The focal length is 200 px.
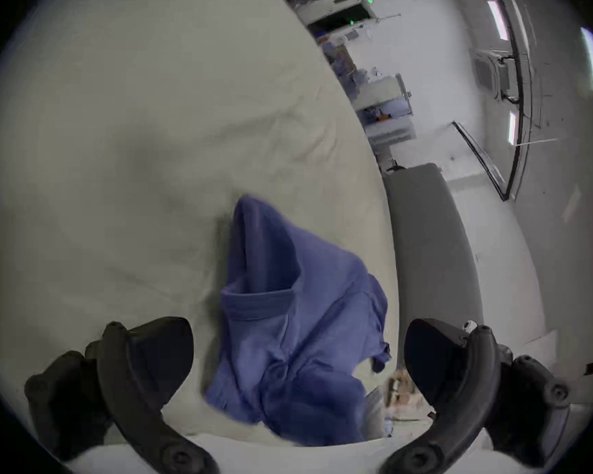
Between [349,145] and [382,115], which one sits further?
[382,115]

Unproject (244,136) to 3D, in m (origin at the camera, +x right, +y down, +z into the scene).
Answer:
(-0.059, -0.112, 0.197)

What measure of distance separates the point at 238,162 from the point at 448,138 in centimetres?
944.7

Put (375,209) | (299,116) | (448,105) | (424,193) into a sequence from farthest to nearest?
(448,105), (424,193), (375,209), (299,116)

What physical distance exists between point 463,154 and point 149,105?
10.38 meters

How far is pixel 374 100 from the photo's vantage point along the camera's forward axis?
18.163 feet

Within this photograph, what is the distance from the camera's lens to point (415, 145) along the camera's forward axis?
662.0 centimetres

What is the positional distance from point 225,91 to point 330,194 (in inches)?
10.81

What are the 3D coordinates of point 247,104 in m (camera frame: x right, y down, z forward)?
(-0.064, -0.168, 0.207)

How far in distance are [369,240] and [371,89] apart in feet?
23.98

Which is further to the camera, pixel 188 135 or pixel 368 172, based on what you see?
pixel 368 172

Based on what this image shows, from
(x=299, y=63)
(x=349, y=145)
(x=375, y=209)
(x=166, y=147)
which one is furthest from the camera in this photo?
(x=375, y=209)

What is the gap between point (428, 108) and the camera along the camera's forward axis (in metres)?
5.14

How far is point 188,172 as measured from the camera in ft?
0.45

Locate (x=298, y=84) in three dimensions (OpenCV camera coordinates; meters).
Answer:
(0.001, -0.356, 0.364)

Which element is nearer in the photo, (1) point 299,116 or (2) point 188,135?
(2) point 188,135

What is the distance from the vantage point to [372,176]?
103.2cm

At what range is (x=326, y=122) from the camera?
1.549ft

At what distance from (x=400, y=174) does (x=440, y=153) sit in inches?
320.40

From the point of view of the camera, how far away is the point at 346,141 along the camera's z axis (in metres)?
0.64

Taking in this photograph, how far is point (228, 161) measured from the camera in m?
0.17

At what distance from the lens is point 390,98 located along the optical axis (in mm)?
5313

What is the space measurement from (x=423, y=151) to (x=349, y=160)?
8.80 m
